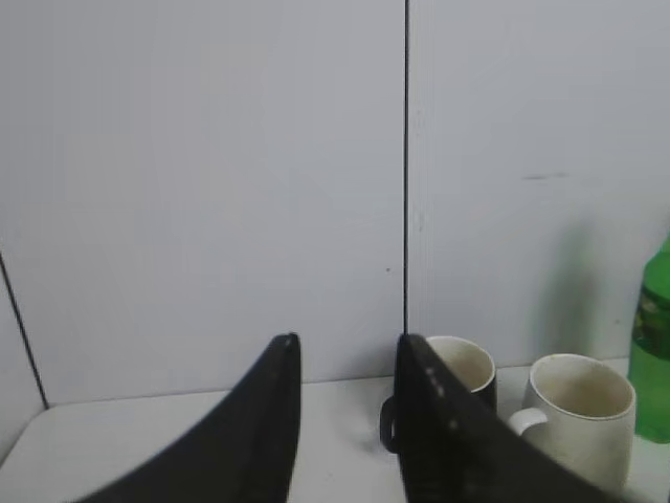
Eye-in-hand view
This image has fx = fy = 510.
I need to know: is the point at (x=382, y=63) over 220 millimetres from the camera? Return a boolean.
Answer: true
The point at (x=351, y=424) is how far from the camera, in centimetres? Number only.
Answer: 52
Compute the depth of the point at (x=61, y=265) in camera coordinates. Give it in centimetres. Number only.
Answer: 50
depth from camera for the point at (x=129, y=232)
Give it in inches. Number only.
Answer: 20
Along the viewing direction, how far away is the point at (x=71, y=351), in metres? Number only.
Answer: 0.53
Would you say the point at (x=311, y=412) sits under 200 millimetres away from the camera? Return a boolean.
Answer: false
